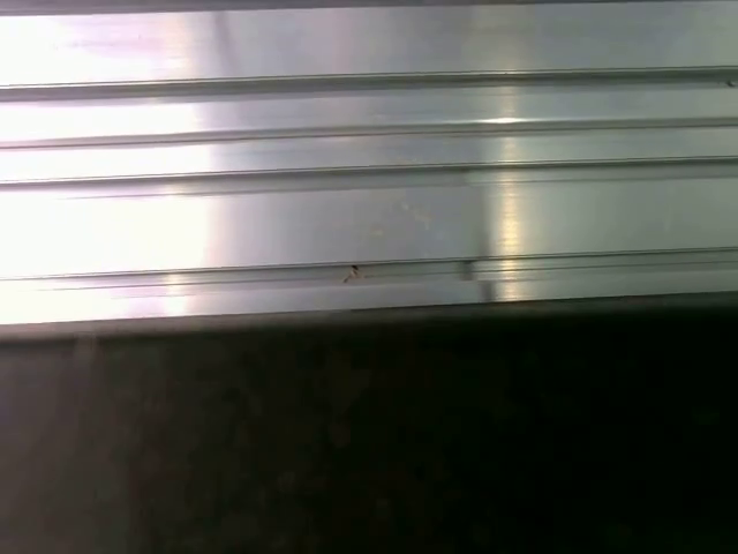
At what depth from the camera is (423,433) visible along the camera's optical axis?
0.119 m

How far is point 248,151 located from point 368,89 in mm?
55

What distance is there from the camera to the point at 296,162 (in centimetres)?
18.3

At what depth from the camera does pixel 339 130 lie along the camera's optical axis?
0.185 metres

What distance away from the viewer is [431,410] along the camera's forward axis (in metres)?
0.119

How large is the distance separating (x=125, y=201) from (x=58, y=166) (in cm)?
3.0

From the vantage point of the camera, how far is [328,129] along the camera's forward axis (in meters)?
0.185

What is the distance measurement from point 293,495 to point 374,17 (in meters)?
0.180

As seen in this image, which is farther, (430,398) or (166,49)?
(166,49)

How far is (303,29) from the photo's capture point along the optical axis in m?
0.185

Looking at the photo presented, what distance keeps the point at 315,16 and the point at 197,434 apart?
165 millimetres

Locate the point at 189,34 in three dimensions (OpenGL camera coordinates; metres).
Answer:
(-0.073, 0.100, -0.182)

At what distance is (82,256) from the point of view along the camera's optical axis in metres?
0.179

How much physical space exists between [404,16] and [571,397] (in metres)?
0.159

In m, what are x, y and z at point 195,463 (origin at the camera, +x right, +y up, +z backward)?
(-0.045, -0.046, -0.116)

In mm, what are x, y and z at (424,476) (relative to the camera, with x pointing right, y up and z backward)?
(14, -50, -118)

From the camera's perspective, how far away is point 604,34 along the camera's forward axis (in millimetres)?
185

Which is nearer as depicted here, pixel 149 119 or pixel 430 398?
pixel 430 398

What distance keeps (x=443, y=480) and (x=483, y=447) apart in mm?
14

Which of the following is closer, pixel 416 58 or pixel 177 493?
pixel 177 493

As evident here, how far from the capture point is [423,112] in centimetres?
18.5
